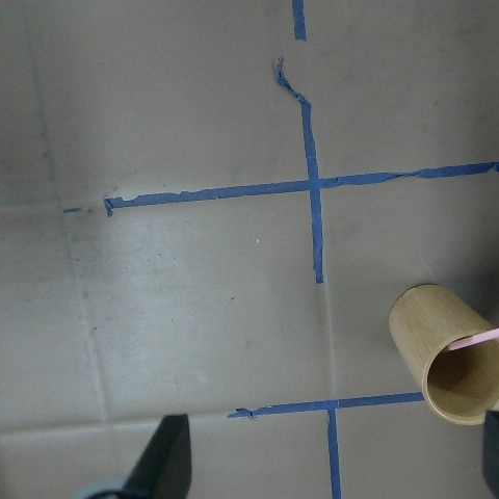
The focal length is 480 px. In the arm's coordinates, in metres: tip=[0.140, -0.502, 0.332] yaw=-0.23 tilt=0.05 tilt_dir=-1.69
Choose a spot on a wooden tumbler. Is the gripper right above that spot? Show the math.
Wooden tumbler: at (468, 382)
Where the gripper would land: (309, 260)
Gap right in the picture ≈ 0.141 m
Gap up in the picture ≈ -0.103 m
Picture right, in the arm's axes = (cos(yaw), sin(yaw)) = (cos(-0.23), sin(-0.23)) = (0.974, -0.228)
Picture up, in the arm's axes = (-sin(yaw), cos(yaw)) = (0.228, 0.974)
Move = gap right × picture right + gap up × picture up = 0.141 × (0.974, -0.228) + (-0.103) × (0.228, 0.974) = (0.114, -0.132) m
Goal = tip + move = (0.140, -0.502) + (0.114, -0.132) = (0.254, -0.634) m
Distance to move = √(0.114² + (-0.132)²) = 0.174 m
Lined up (within 0.02 m)? 0.174 ≥ 0.02, so no
